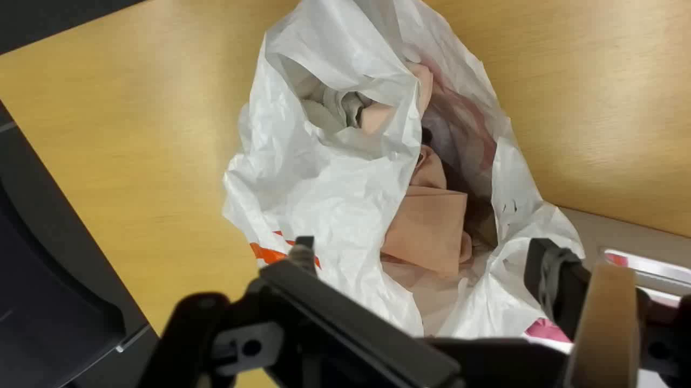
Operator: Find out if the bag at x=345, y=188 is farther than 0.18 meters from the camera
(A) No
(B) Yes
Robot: (B)
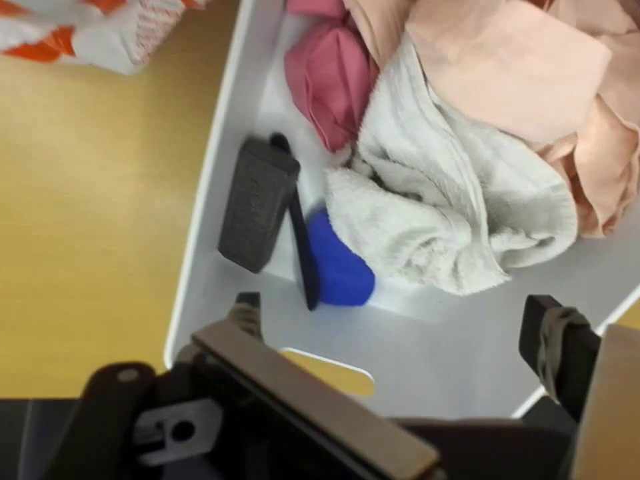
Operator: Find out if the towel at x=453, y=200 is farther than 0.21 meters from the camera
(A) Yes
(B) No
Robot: (A)
